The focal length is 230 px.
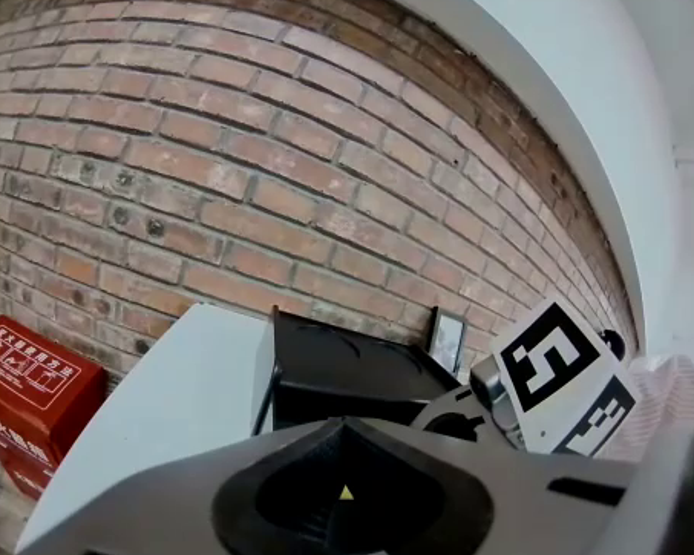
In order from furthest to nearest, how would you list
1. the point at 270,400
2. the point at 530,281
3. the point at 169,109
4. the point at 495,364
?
the point at 530,281
the point at 169,109
the point at 270,400
the point at 495,364

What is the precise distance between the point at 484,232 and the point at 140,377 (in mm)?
651

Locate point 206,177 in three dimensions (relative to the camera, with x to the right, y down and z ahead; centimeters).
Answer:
(-22.8, -16.9, 33.0)

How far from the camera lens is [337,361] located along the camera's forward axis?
0.760 ft

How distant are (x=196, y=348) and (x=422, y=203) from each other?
17.84 inches

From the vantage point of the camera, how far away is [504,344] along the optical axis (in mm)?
136

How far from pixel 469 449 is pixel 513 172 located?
0.644m

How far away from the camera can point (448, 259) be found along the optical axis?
0.484 metres

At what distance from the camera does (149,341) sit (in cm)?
35.3

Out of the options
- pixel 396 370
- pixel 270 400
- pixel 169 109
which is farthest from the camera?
pixel 169 109

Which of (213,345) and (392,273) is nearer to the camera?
(213,345)

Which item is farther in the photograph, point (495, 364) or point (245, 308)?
point (245, 308)

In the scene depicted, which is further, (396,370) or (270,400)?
(396,370)

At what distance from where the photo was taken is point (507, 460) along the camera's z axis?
0.181 feet

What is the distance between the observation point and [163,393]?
0.165 metres

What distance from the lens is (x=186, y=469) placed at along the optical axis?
0.161ft

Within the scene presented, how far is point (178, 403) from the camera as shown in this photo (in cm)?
16.5

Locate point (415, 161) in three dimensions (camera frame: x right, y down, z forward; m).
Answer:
(0.132, -0.224, 0.417)

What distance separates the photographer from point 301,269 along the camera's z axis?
0.406m

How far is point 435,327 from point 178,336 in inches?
18.81

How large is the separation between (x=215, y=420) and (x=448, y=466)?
0.203 meters

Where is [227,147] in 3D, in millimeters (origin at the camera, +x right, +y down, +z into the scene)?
(-192, -216, 329)

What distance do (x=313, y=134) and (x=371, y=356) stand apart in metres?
0.363
